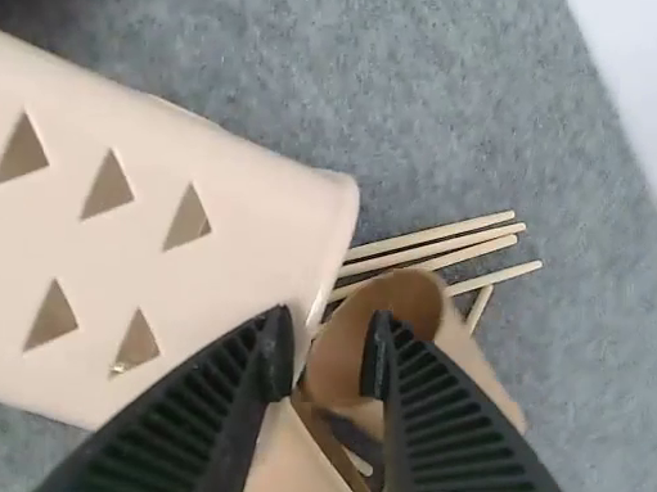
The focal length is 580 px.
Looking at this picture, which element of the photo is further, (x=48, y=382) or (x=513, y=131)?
(x=513, y=131)

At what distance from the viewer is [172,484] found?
8.4 centimetres

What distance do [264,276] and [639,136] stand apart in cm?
27.9

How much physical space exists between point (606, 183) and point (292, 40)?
19.4cm

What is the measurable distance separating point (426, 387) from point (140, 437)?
49 millimetres

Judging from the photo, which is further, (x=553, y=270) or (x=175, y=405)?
(x=553, y=270)

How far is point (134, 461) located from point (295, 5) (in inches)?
8.87

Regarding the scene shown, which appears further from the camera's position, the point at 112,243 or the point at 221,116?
the point at 221,116

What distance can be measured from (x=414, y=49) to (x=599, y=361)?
0.207 metres

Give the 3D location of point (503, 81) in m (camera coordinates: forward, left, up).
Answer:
(0.304, -0.090, 0.085)

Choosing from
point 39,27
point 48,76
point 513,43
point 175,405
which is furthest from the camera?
point 513,43

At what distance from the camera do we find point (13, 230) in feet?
0.431

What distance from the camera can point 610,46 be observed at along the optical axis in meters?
0.325

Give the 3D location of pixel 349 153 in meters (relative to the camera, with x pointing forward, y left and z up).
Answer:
(0.277, -0.010, 0.044)

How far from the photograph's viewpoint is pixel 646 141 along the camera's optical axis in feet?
1.118

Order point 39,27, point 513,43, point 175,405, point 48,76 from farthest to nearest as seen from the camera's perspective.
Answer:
point 513,43, point 39,27, point 48,76, point 175,405

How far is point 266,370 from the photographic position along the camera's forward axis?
0.397ft

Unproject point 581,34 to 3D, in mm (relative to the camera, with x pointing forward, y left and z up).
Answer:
(318, -136, 114)

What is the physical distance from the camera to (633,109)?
335 millimetres

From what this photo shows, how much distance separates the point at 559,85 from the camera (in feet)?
1.038

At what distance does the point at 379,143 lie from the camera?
283 mm

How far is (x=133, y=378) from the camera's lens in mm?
143

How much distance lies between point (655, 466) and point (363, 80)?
11.68 inches
